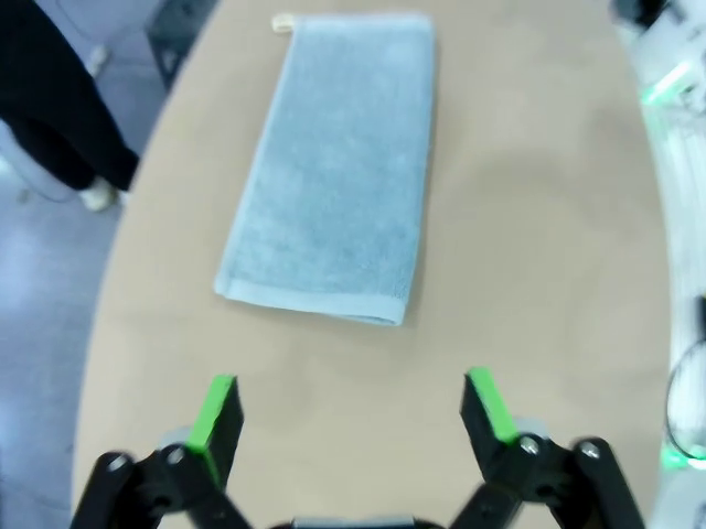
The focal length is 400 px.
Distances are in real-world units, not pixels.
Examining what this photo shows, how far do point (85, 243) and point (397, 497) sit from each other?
4.883 ft

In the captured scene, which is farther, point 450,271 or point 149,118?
point 149,118

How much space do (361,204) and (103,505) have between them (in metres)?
0.32

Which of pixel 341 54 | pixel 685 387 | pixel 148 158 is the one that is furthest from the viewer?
pixel 685 387

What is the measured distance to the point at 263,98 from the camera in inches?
15.78

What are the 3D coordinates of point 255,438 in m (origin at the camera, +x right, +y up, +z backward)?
(-0.082, -0.141, -0.312)

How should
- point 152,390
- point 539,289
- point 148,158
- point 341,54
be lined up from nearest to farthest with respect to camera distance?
point 152,390 < point 539,289 < point 148,158 < point 341,54

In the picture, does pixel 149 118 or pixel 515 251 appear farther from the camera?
pixel 149 118

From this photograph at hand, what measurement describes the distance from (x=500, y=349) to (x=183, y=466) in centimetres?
30.0

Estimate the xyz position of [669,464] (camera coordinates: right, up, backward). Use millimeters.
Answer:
(477, -292, -413)

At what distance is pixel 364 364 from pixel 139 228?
25.7 cm

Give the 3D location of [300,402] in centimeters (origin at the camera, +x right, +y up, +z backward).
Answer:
(-4.3, -11.0, -32.0)

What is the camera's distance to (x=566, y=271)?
1.151 ft

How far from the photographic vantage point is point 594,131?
15.58 inches

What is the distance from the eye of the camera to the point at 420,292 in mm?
346

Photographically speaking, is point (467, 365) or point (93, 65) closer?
point (467, 365)

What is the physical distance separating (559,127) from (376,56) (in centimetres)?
22.5

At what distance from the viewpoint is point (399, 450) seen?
0.31 meters

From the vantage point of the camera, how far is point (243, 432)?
1.026 feet

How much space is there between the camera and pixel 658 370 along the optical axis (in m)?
0.32

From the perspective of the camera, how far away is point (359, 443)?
31.1 centimetres

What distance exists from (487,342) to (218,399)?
0.885ft

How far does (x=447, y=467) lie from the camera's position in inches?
11.99
